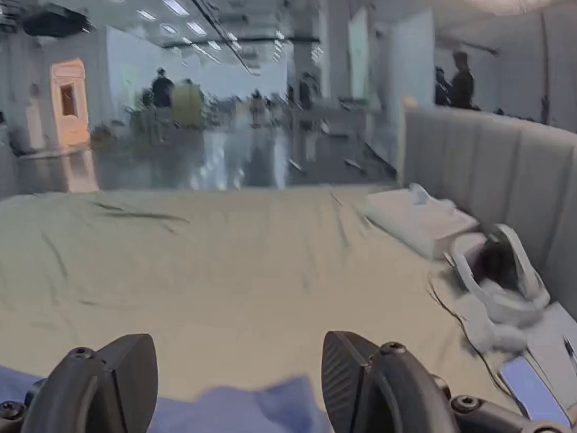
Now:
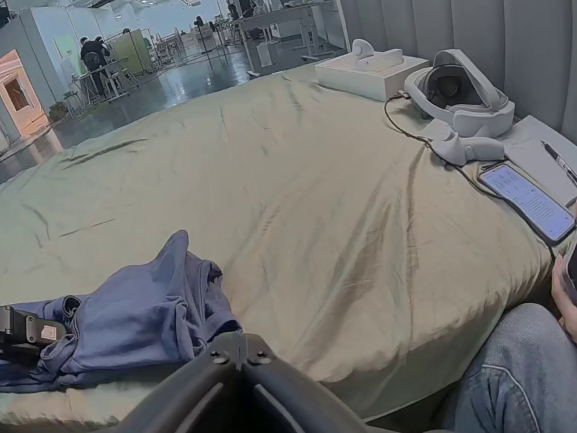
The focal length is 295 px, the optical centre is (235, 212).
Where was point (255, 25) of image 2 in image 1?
[308, 116]
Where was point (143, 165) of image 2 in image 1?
[179, 253]
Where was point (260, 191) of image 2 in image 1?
[296, 336]
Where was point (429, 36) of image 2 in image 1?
[484, 196]
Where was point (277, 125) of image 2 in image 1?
[322, 257]
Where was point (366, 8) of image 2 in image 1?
[429, 147]
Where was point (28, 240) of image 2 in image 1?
[42, 286]
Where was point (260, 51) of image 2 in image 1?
[307, 143]
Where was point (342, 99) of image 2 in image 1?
[388, 244]
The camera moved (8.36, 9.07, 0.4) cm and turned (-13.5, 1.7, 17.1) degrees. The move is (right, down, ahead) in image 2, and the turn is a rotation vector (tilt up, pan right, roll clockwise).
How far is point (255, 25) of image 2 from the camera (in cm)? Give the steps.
Same point in image 1: (308, 116)
Lens distortion: too large to triangulate
Depth ~ 283.0 cm
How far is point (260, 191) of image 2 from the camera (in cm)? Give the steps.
Same point in image 1: (296, 336)
Lens distortion: too large to triangulate
Depth ~ 47.8 cm
